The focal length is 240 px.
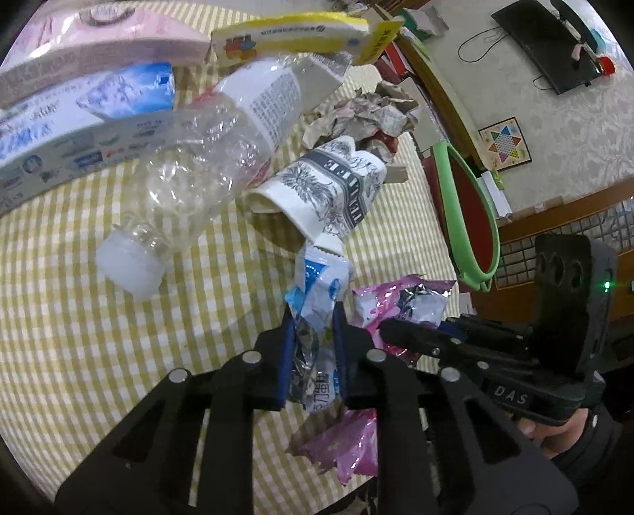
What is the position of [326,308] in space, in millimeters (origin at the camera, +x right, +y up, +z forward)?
(4, -28, 111)

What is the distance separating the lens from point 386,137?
0.164 m

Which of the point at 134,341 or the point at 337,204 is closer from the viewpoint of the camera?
the point at 134,341

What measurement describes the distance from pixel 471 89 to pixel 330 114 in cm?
175.4

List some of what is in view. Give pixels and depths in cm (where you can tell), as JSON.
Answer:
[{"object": "star game board", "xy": [504, 144], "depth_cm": 107.5}, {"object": "wall-hung screen", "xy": [551, 48]}, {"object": "crinkled blue-and-white wrapper", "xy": [321, 285], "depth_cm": 11.1}, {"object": "crushed clear bottle", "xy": [198, 166]}]

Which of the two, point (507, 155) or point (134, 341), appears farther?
point (507, 155)

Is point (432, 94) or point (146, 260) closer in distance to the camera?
point (146, 260)

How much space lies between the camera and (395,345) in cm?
13.9

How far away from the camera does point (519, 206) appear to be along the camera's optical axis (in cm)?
109.8

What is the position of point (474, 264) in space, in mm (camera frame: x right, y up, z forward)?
(217, -22, 283)

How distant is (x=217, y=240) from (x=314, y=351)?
0.079m

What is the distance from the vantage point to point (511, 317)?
1.151m

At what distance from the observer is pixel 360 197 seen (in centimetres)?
15.5

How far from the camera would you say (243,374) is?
67mm

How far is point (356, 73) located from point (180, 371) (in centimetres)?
38.0

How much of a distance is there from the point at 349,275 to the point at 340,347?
0.045 meters

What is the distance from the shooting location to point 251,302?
0.132 m

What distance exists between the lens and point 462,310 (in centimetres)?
126.6
